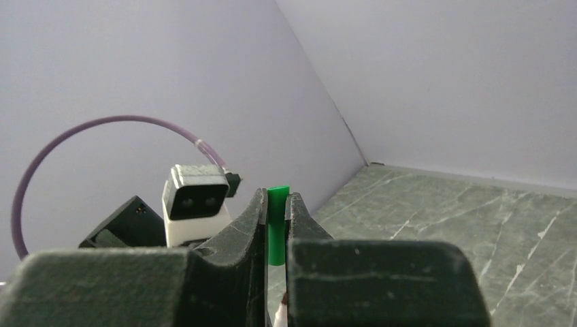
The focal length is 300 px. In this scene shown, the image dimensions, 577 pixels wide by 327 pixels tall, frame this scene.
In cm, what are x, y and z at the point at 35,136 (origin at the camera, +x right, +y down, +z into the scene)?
(-50.3, -5.0, 56.9)

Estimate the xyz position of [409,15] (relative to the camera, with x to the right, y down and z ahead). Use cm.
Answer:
(20.8, -26.4, 52.8)

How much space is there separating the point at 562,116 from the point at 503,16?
0.18 meters

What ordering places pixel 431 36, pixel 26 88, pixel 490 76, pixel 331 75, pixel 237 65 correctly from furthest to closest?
pixel 331 75, pixel 237 65, pixel 26 88, pixel 431 36, pixel 490 76

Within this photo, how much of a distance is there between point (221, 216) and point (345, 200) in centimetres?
61.8

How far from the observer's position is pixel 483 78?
0.50 m

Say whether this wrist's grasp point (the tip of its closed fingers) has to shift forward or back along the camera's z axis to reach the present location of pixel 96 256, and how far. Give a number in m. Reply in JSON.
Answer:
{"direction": "back", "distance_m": 0.115}

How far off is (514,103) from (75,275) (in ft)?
2.01

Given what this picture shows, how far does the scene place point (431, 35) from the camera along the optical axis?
0.52 metres

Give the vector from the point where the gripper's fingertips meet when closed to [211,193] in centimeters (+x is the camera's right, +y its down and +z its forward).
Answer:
(-5.9, 0.6, 8.4)

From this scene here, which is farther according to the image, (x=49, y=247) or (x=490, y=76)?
(x=49, y=247)

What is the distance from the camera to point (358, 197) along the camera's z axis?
811mm

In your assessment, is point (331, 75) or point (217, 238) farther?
point (331, 75)

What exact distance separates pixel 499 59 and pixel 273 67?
1.662 feet

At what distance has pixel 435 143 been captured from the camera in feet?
2.25

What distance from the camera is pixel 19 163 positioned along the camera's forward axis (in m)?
0.56

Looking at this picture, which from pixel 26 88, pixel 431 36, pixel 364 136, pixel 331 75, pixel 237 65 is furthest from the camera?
pixel 364 136

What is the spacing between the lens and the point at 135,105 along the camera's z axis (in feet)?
2.11

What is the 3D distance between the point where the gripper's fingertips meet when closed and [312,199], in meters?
0.74

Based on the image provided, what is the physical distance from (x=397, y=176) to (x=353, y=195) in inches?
5.06

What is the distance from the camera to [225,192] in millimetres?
239

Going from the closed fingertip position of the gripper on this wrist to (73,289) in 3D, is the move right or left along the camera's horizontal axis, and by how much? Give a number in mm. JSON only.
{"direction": "left", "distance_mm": 18}

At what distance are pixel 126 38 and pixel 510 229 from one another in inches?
32.63

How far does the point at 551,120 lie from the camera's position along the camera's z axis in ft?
1.51

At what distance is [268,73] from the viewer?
2.560ft

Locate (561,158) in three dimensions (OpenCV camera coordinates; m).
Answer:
(0.446, -0.006, 0.488)

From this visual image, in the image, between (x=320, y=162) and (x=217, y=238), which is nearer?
(x=217, y=238)
